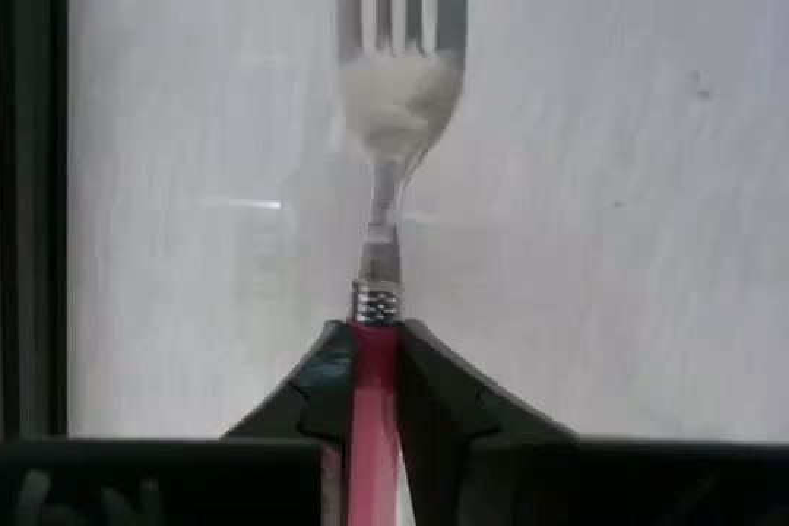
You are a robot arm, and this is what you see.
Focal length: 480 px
Determine how far the end effector tips are from the pink handle.
=> 2.2 cm
